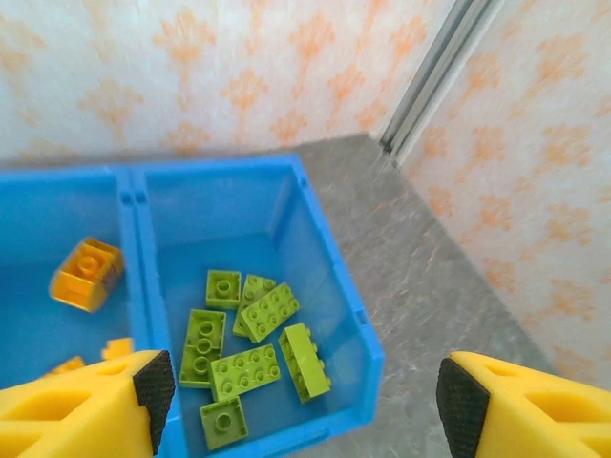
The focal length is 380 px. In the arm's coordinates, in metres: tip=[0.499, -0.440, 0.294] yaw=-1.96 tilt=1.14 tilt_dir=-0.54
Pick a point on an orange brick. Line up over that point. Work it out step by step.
Orange brick: pixel (86, 274)
Going straight down, the gripper lands: below the picture
Offset right in the picture ≈ -0.130 m
Offset up in the picture ≈ 0.138 m
Picture right, in the arm's axes = (cos(yaw), sin(yaw)) = (cos(-1.96), sin(-1.96)) = (-0.379, -0.925)
Picture up, in the arm's axes = (-sin(yaw), cos(yaw)) = (0.925, -0.379)
Move = offset right × picture right + offset up × picture up = -0.130 × (-0.379, -0.925) + 0.138 × (0.925, -0.379) = (0.177, 0.068) m
Target = tip + move = (0.499, -0.440) + (0.177, 0.068) = (0.676, -0.372) m
Length of the move = √(0.177² + 0.068²) = 0.190 m
Lined up before the move (within 0.02 m)? 0.190 ≥ 0.02, so no
